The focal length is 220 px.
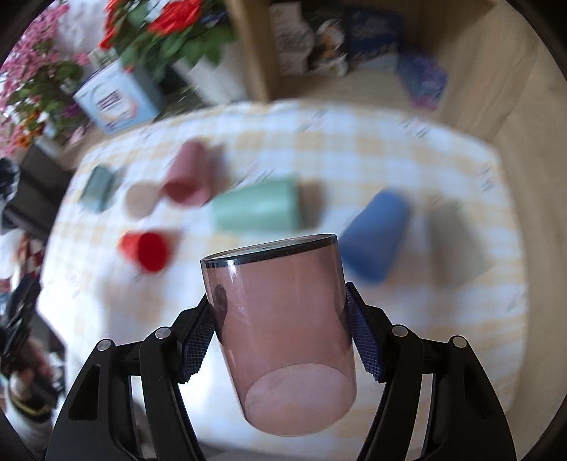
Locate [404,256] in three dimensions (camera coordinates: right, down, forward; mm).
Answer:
(163, 27, 252)

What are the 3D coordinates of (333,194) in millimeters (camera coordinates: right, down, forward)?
(76, -58, 297)

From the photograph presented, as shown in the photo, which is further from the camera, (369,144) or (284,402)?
(369,144)

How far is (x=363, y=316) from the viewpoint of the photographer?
0.084 metres

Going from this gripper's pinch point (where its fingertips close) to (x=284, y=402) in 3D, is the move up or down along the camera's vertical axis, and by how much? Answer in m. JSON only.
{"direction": "down", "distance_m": 0.037}

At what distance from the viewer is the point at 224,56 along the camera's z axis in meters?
0.280

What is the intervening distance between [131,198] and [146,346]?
0.317m

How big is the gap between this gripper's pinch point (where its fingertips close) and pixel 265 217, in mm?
124

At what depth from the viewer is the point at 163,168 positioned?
373 mm

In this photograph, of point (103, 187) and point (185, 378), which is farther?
point (103, 187)

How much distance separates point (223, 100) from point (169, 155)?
161mm

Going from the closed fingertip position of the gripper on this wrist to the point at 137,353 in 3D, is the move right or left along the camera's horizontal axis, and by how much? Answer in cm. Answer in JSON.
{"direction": "left", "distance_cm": 5.7}

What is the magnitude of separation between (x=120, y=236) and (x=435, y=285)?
0.517 meters

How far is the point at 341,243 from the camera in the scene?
214 mm

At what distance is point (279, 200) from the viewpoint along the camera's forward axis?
22.9cm

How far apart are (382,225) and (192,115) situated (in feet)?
1.476

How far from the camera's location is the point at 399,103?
38.5 centimetres

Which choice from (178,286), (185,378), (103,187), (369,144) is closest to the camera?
(185,378)

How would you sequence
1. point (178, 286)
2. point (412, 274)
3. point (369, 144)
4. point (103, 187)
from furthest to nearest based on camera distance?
point (103, 187)
point (369, 144)
point (178, 286)
point (412, 274)

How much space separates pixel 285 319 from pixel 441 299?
0.260 metres

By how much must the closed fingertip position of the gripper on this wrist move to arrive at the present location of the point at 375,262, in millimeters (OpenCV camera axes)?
(88, -11, 61)

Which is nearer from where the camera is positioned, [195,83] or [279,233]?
[279,233]

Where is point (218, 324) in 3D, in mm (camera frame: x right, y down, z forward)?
(-28, 40, 91)

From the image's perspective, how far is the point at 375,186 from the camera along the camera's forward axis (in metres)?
0.293

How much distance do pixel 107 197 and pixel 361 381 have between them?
1.849ft

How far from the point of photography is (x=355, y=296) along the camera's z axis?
0.098 meters

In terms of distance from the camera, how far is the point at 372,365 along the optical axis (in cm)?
6.8
